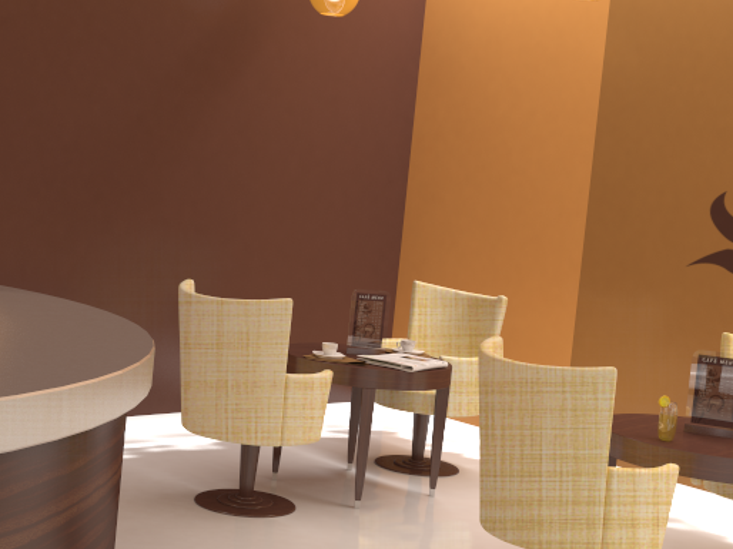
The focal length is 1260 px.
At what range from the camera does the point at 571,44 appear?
7.61 meters

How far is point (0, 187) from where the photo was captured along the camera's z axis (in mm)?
6293

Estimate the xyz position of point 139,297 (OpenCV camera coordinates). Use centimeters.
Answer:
(-129, 13, 713)

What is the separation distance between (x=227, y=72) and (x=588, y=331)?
260 cm

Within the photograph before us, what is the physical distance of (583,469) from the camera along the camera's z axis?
14.0 feet

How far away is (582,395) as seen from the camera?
13.9 feet

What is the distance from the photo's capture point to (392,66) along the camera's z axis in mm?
8377

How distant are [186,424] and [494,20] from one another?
364 cm

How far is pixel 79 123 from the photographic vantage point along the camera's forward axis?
6.66 metres

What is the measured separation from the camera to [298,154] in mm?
7906

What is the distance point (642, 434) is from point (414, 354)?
1.83 meters

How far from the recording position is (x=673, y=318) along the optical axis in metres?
7.04

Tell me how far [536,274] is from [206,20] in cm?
250

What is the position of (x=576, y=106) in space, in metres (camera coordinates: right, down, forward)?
(1.24, -1.00, 7.56)

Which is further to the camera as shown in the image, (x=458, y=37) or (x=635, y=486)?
(x=458, y=37)

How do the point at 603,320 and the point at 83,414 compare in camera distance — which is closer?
the point at 83,414

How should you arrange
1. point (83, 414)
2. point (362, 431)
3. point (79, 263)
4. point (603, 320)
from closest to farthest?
point (83, 414)
point (362, 431)
point (79, 263)
point (603, 320)

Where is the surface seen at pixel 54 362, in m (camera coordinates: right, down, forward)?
(-0.64, 0.18, 2.59)

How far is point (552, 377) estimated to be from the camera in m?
4.26

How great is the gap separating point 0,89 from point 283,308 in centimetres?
196

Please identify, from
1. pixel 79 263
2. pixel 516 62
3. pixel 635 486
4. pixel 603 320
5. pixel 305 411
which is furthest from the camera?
pixel 516 62

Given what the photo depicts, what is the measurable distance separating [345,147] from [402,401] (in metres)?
2.01

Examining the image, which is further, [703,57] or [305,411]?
[703,57]
